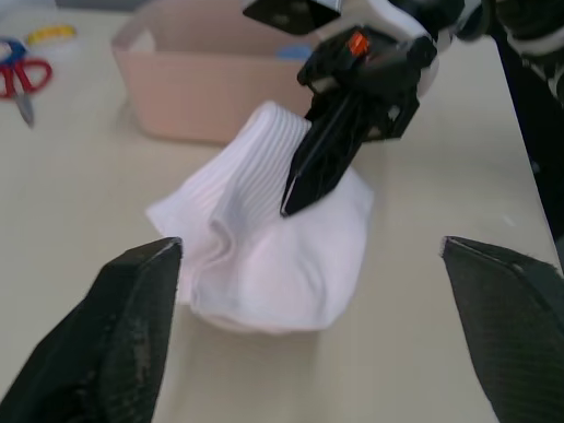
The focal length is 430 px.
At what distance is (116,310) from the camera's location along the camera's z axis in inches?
2.52

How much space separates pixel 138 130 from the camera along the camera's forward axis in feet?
1.464

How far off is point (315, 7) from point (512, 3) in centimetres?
14.0

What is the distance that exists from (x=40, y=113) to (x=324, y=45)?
39.0 centimetres

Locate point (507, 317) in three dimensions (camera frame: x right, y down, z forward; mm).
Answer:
(39, 18, 75)

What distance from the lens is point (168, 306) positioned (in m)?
0.088

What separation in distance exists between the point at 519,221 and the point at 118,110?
16.21 inches

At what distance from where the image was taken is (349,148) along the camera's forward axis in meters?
0.215

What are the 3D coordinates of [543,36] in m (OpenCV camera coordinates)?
(0.165, -0.110, 0.270)

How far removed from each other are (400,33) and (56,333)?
8.10 inches

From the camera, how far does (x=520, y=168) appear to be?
0.393 metres

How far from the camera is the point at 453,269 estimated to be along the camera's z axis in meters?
0.100

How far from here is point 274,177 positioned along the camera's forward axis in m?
0.202

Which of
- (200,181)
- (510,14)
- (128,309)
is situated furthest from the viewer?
(510,14)

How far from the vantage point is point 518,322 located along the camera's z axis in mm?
71

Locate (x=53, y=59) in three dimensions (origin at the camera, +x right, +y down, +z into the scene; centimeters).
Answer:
(-31.6, -21.0, 58.1)

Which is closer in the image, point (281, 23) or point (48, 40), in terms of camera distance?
point (281, 23)

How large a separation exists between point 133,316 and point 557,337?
6.3 centimetres

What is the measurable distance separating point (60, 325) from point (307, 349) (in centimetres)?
22.1

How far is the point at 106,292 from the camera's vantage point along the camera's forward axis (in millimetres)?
69

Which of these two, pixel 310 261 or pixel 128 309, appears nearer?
pixel 128 309

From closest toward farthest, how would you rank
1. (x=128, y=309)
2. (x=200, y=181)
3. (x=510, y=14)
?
1. (x=128, y=309)
2. (x=200, y=181)
3. (x=510, y=14)

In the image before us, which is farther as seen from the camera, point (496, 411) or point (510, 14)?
point (510, 14)
